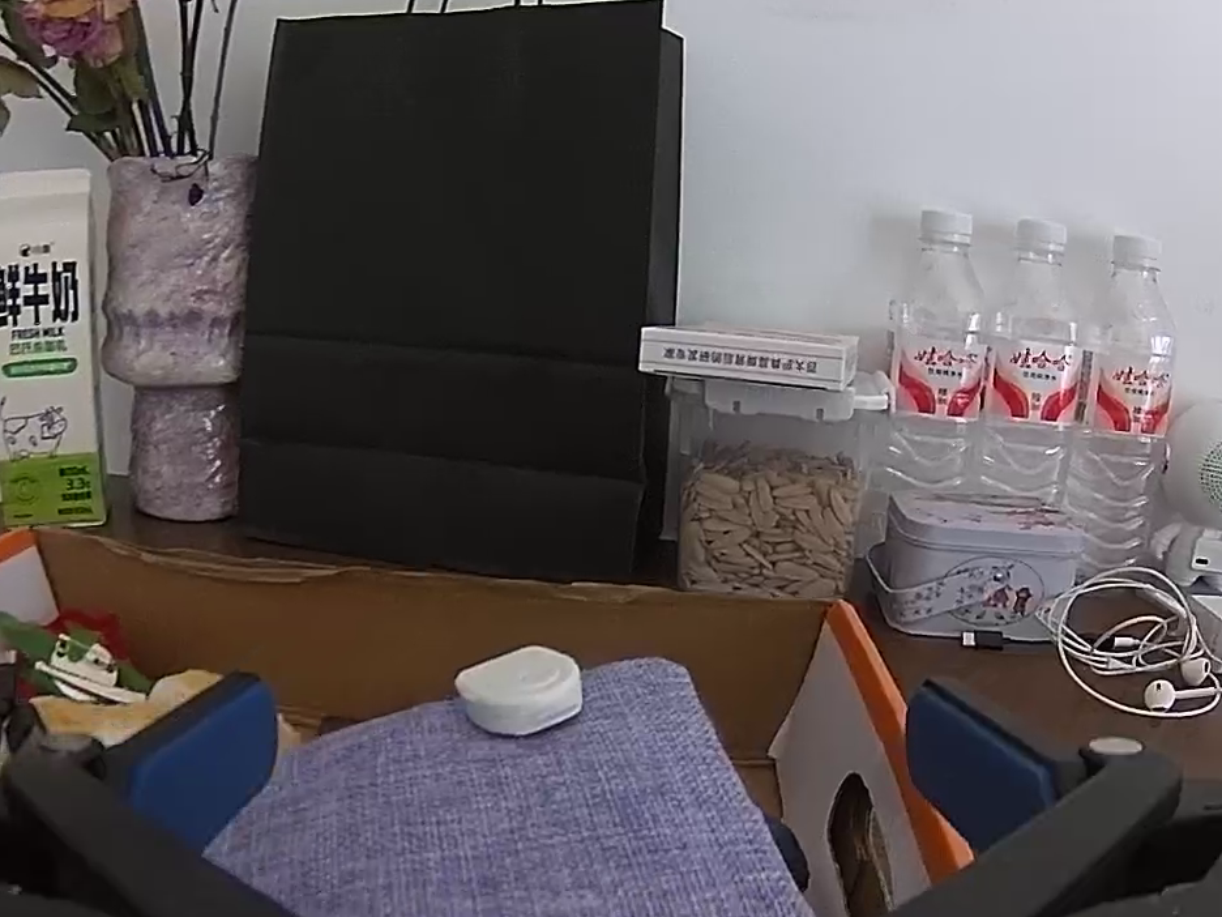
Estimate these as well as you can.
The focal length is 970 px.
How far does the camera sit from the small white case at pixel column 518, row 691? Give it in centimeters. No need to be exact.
Maybe 22 centimeters.
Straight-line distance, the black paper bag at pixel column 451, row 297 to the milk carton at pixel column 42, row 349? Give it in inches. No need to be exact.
It's about 11 inches.
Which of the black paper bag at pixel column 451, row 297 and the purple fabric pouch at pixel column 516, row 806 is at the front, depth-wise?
The purple fabric pouch is nearer the lens.
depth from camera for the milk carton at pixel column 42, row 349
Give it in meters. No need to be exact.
Roughly 0.55 meters.
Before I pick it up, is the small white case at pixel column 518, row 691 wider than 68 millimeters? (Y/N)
N
